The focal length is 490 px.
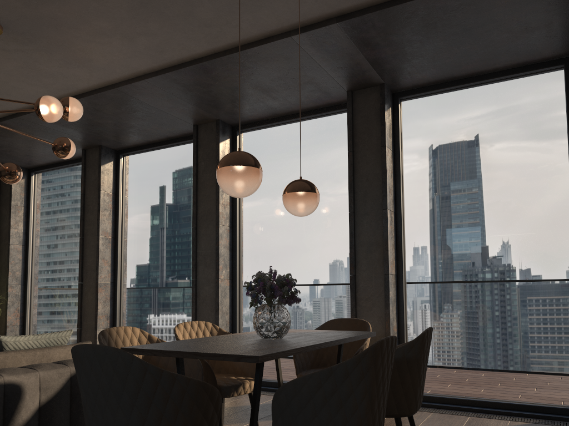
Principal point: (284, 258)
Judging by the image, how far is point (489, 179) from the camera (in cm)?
440

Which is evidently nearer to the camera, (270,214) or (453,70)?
(453,70)

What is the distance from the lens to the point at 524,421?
3924 mm

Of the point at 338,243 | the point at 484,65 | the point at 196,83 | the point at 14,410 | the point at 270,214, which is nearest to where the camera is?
the point at 14,410

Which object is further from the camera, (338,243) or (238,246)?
(238,246)

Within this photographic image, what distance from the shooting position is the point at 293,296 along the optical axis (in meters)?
2.73

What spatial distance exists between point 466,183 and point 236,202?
2.51 metres

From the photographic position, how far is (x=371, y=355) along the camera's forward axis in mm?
1913

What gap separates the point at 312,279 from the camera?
5174mm

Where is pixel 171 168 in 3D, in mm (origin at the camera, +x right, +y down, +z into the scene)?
(-1437, -1140, 6236)

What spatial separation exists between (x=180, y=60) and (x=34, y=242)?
457 cm

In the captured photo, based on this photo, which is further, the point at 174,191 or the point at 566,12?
the point at 174,191

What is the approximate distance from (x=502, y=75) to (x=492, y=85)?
0.11 metres

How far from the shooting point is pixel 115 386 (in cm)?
174

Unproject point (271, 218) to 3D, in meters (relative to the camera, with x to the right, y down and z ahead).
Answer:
(-0.14, -0.44, 5.46)

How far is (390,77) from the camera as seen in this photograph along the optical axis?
4.52 m

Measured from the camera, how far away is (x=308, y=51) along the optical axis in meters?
4.03

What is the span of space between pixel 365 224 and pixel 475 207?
1.00 meters

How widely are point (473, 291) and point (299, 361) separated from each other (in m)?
1.84

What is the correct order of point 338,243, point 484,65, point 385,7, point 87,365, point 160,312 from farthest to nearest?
point 160,312, point 338,243, point 484,65, point 385,7, point 87,365

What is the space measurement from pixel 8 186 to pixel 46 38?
14.1 ft

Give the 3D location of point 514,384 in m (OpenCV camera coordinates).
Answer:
(1.96, 1.08, 4.19)

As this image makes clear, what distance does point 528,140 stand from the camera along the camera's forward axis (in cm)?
427
